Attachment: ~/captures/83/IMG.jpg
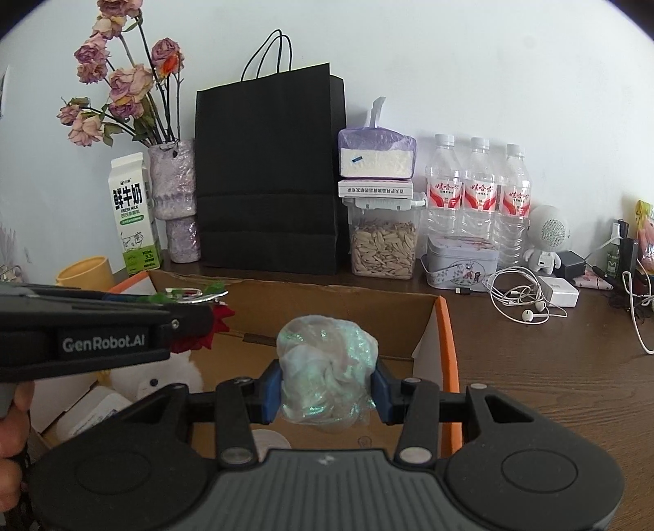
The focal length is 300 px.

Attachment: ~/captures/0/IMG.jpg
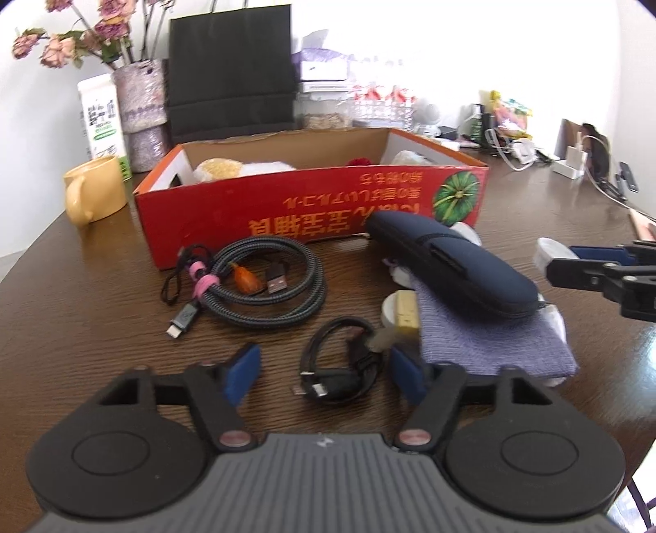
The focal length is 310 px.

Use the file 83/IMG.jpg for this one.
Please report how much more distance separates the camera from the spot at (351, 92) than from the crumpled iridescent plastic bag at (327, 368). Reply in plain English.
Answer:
With the crumpled iridescent plastic bag at (327, 368) set to zero depth, the spot at (351, 92) sits at 32.5 cm.
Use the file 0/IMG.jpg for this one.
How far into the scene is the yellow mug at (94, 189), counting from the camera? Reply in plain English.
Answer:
Seen from the camera, the yellow mug at (94, 189) lies at a depth of 31.9 cm.
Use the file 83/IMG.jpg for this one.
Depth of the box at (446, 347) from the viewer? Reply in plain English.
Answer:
The box at (446, 347) is at a depth of 17.8 cm.
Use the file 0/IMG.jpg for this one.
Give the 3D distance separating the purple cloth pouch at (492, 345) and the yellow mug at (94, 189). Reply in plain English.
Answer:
From the purple cloth pouch at (492, 345) to the yellow mug at (94, 189) it is 46.8 cm.
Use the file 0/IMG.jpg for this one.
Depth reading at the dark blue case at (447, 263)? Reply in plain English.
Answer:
The picture puts the dark blue case at (447, 263) at a depth of 16.5 cm.
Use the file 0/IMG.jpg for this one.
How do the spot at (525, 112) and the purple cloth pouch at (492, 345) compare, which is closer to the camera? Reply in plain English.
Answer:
Looking at the spot at (525, 112) and the purple cloth pouch at (492, 345), the camera sits closer to the purple cloth pouch at (492, 345).
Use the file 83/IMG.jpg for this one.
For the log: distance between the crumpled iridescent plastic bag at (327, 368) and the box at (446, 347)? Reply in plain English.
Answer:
Going straight from the crumpled iridescent plastic bag at (327, 368) to the box at (446, 347) covers 9.3 cm.
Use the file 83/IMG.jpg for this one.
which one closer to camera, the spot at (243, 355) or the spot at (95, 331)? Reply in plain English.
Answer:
Comparing the spot at (243, 355) and the spot at (95, 331), the smaller distance from the camera belongs to the spot at (95, 331).
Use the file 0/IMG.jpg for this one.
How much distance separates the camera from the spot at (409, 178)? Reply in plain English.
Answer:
The camera sees the spot at (409, 178) at a depth of 25.2 cm.
